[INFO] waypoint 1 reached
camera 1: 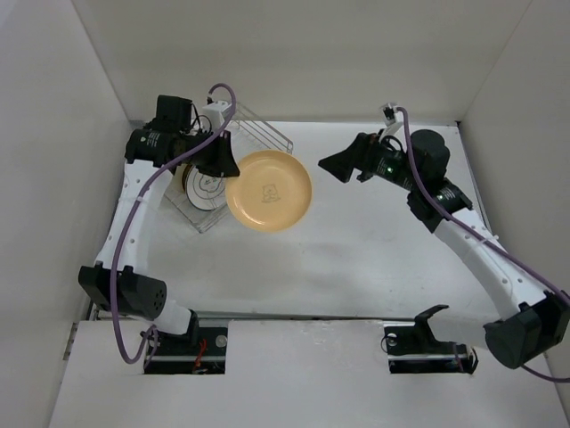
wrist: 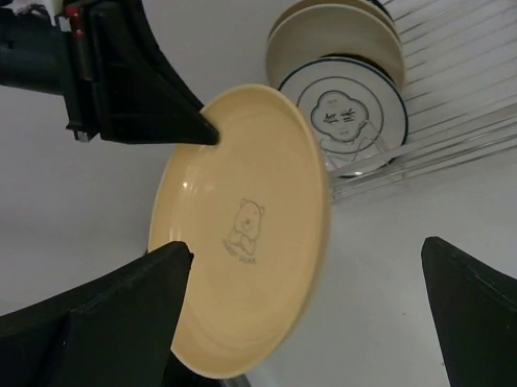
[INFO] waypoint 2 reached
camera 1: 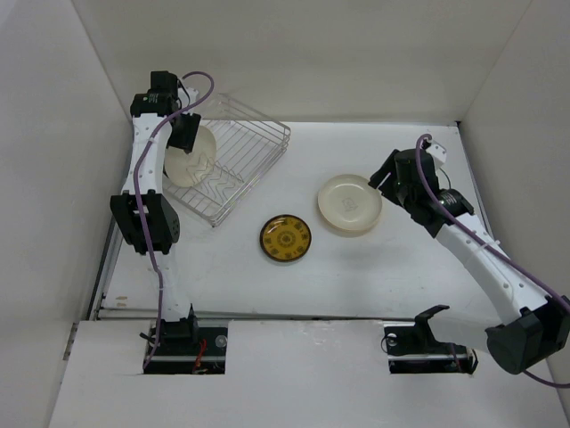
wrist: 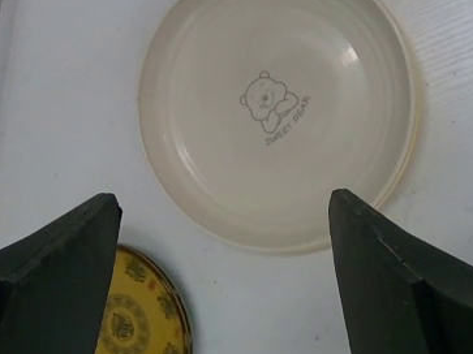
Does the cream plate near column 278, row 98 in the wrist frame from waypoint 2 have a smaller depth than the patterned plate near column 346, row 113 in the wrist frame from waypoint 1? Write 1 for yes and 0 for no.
1
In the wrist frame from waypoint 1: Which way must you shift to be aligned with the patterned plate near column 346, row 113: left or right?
right
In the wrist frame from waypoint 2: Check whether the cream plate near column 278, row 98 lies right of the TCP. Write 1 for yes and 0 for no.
1
